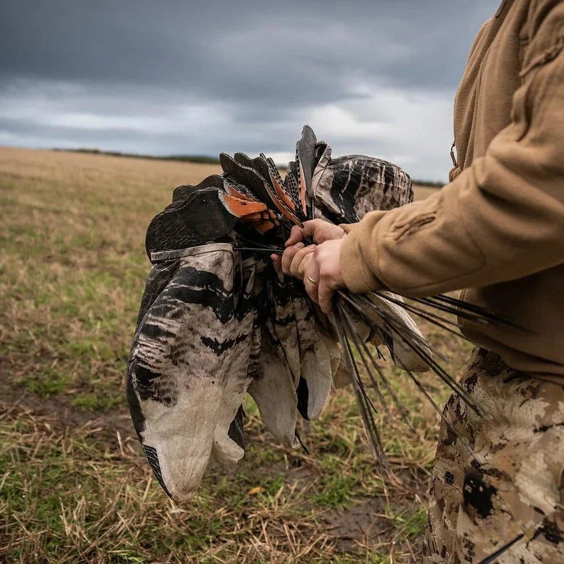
Camera-to-jacket cuff range? (in metres) Tell me briefly.

Somewhere near 1.140 m.

Where along the depth axis is the surface at (490, 94), counting from the camera? (in metres) Tell me briefly.

1.118 m.

I need to know which of the surface at (488, 313) and the surface at (266, 192) is farther from the camera. Tell me briefly.

the surface at (266, 192)

